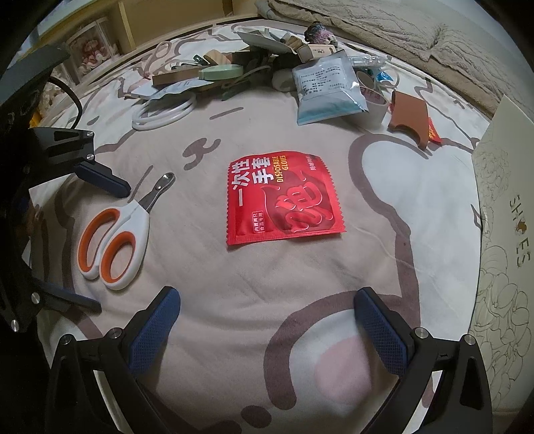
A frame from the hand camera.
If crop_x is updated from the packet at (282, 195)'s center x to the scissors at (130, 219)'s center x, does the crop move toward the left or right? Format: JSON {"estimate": "left"}
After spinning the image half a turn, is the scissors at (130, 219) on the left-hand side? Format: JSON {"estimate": "no"}
